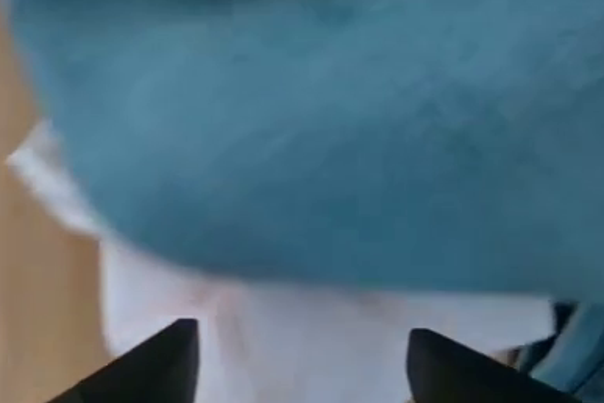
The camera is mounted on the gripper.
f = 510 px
In the eye-in-hand camera, the up/down gap between the gripper's aim and the grey-blue garment seen at (419,139) is 4.6 cm up.
With the gripper as reference, the grey-blue garment seen at (419,139) sits to the right.
